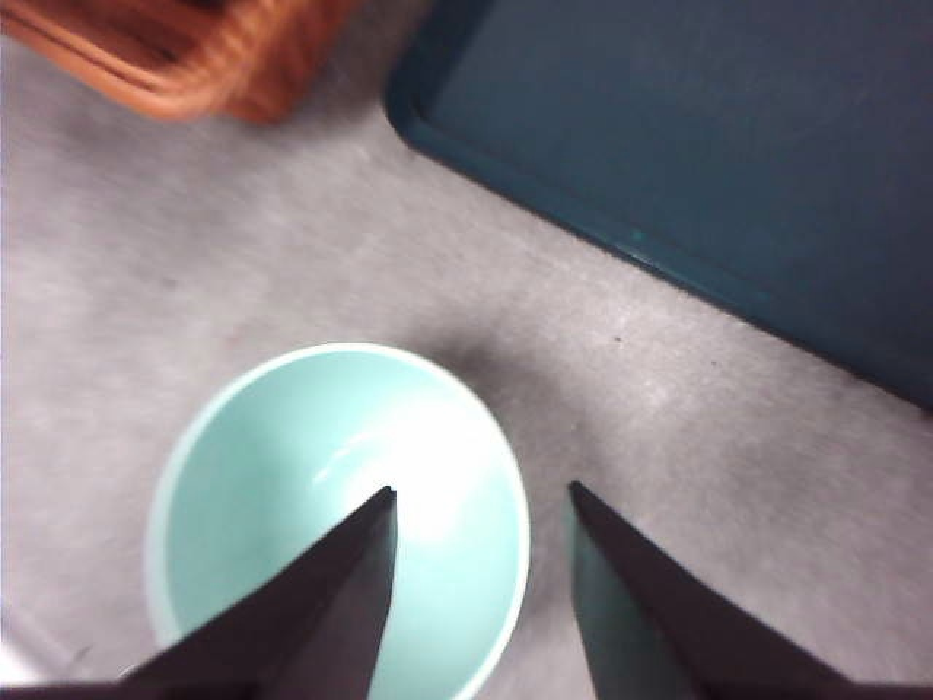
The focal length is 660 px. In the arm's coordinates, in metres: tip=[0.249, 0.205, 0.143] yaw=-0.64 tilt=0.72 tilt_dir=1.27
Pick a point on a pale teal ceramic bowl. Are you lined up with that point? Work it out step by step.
Pale teal ceramic bowl: at (264, 480)
Spot straight below the gripper: (573, 528)
Error right in the image ≈ -0.108 m
Error up in the image ≈ 0.017 m
Image right, in the arm's axes = (cos(yaw), sin(yaw)) = (cos(-0.64), sin(-0.64)) = (0.802, -0.597)
Image up, in the arm's axes = (-sin(yaw), cos(yaw)) = (0.597, 0.802)
Move = error right × image right + error up × image up = -0.108 × (0.802, -0.597) + 0.017 × (0.597, 0.802) = (-0.076, 0.078) m
New position = tip + move = (0.249, 0.205) + (-0.076, 0.078) = (0.173, 0.283) m
Length of the move = √((-0.076)² + 0.078²) = 0.109 m
Lined up (within 0.02 m)? 0.109 ≥ 0.02, so no
